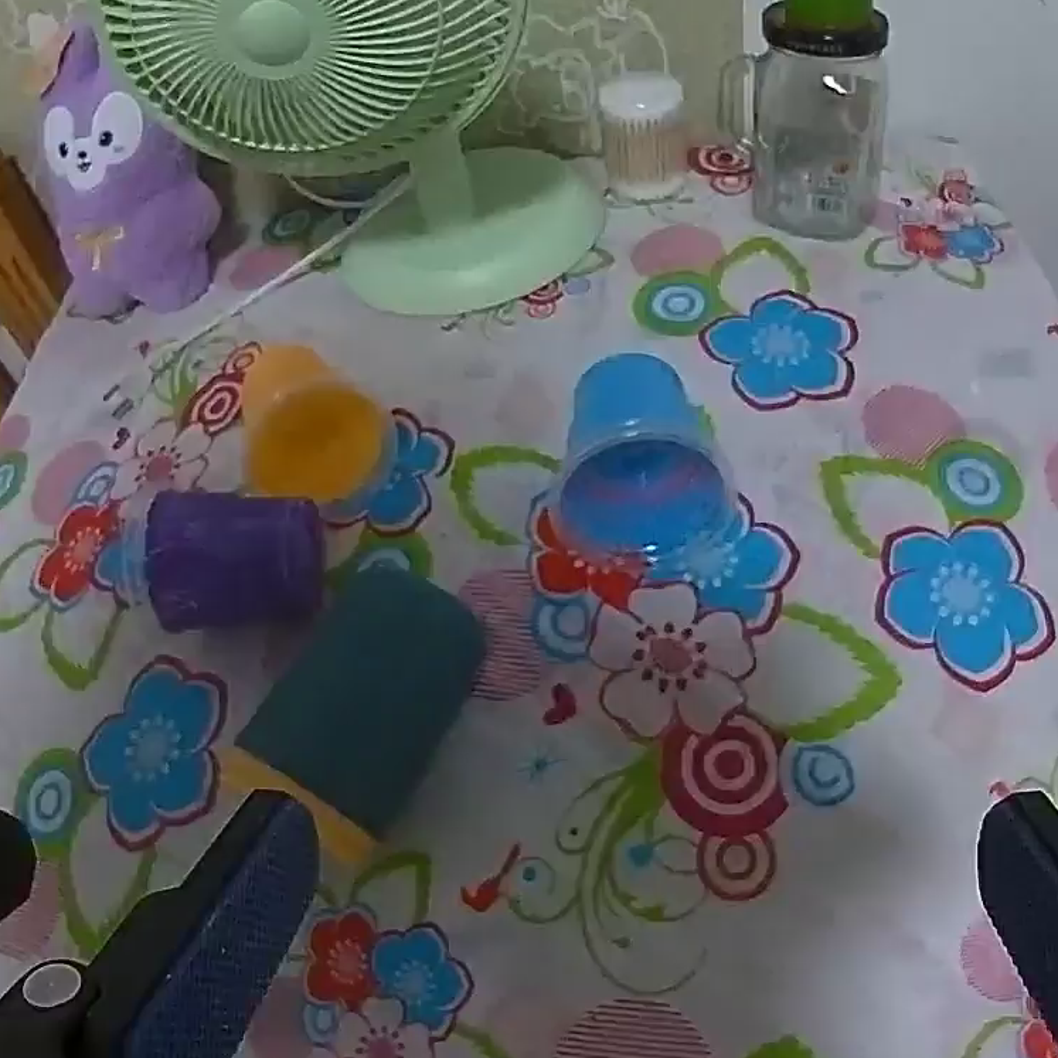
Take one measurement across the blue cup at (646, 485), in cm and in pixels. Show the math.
Real size ≈ 8.8 cm
Edges: (634, 557), (667, 364)
Size in the image = √((667 − 634)² + (557 − 364)²) = 196 px
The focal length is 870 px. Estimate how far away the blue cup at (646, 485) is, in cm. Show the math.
Depth = focal length × real size ÷ size in the image = 870 × 8.8 ÷ 196 = 39.1 cm
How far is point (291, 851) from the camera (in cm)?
10.6
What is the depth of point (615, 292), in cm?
50.1
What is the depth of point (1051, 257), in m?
0.70
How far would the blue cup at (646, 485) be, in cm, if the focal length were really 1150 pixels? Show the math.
Depth = focal length × real size ÷ size in the image = 1150 × 8.8 ÷ 196 = 51.6 cm
